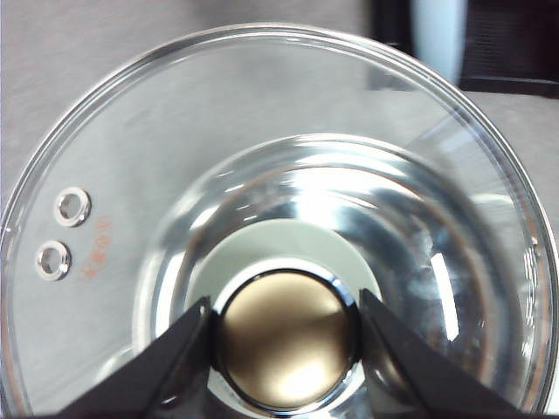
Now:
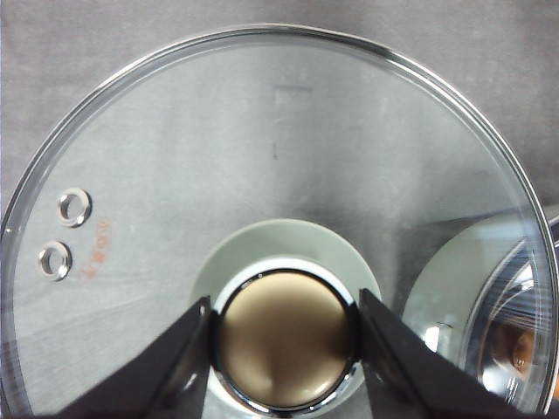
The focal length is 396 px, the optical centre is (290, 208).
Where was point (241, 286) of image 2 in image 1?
moved
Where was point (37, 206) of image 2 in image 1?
moved
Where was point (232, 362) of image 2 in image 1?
moved
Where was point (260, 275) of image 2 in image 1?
moved
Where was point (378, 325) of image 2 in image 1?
on the gripper
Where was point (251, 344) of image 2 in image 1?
moved
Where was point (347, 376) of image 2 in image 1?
moved
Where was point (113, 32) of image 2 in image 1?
out of view
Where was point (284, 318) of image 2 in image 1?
moved
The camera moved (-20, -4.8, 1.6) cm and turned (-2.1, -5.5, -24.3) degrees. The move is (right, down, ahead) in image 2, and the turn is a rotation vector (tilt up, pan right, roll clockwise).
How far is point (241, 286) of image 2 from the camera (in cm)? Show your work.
Match in image 1: it moved, so can't triangulate
Depth by eye ≈ 11.4 cm
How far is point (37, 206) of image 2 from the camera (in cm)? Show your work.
Match in image 1: it moved, so can't triangulate
Depth by eye ≈ 16.6 cm
